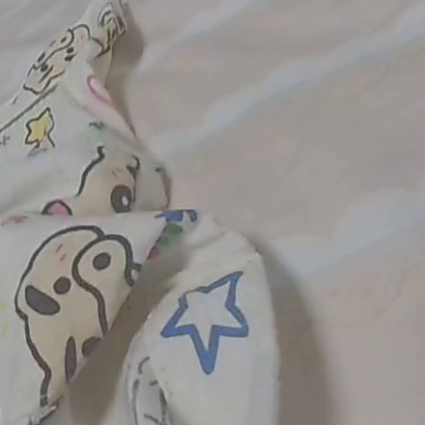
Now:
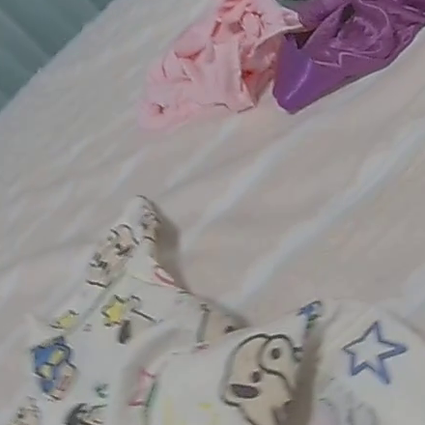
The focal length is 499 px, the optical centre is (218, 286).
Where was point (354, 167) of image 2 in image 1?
[395, 7]
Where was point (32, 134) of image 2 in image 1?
out of view
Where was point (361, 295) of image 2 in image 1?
[358, 172]
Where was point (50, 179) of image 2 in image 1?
out of view
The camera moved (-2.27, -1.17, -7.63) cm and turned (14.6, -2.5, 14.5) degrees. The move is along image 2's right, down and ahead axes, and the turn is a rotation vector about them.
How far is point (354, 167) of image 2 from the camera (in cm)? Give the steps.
Same point in image 1: (395, 7)
Lens distortion: too large to triangulate
Depth by eye: about 28.0 cm
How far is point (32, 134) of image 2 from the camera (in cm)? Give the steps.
Same point in image 1: out of view, so can't triangulate
Depth by eye: about 75.5 cm
